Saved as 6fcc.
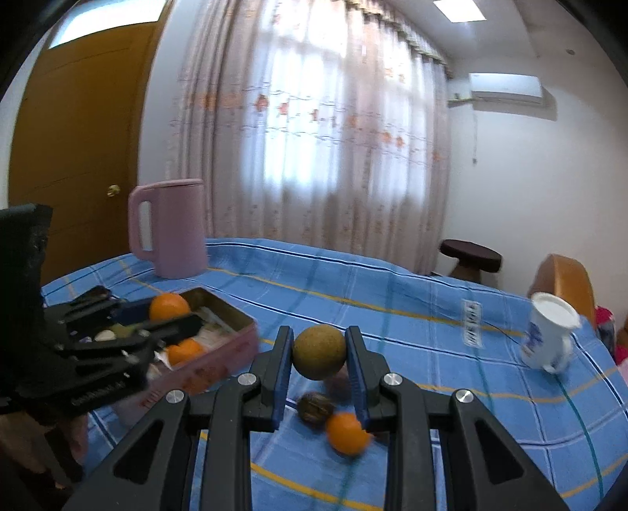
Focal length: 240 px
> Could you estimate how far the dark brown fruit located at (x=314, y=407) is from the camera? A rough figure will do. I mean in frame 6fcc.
18 centimetres
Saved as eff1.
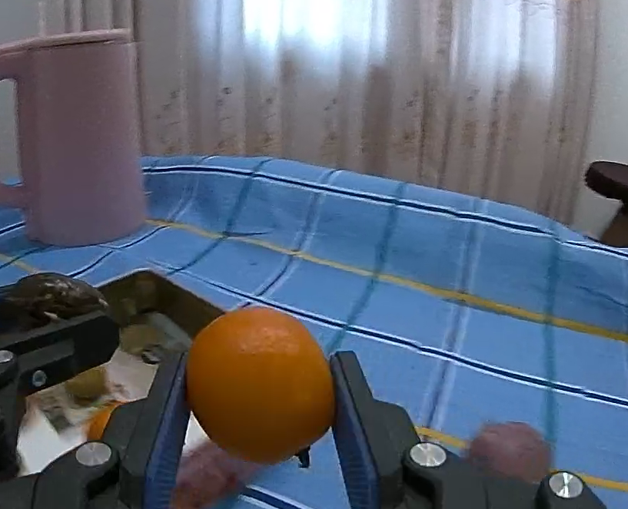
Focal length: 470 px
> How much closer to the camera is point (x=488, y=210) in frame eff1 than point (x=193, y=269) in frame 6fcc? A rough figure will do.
8 centimetres
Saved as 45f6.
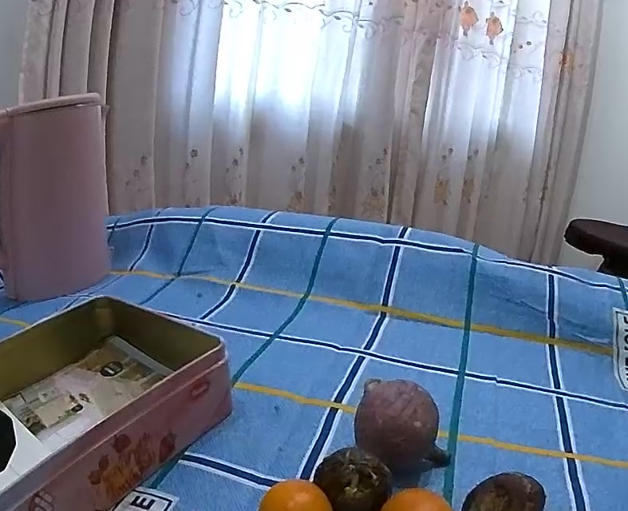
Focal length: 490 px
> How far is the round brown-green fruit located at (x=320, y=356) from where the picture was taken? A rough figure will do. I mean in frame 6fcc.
10 centimetres
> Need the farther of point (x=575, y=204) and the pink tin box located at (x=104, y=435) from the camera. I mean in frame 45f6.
point (x=575, y=204)
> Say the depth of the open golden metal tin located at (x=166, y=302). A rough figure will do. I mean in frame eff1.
31 centimetres
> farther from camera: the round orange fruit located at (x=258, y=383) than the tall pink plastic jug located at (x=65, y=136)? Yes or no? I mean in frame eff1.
no
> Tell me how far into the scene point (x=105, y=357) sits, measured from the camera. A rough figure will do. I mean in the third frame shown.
36 centimetres
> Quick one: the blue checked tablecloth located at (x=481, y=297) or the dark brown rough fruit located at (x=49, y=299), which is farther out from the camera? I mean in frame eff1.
the blue checked tablecloth
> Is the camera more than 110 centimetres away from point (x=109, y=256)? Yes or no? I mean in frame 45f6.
no
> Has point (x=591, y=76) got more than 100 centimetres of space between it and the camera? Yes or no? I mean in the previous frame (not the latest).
yes
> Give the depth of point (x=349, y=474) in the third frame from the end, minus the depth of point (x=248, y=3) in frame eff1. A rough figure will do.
-90 centimetres
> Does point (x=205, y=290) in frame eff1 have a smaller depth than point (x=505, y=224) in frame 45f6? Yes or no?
yes
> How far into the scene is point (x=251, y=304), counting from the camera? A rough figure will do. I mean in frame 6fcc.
40 centimetres
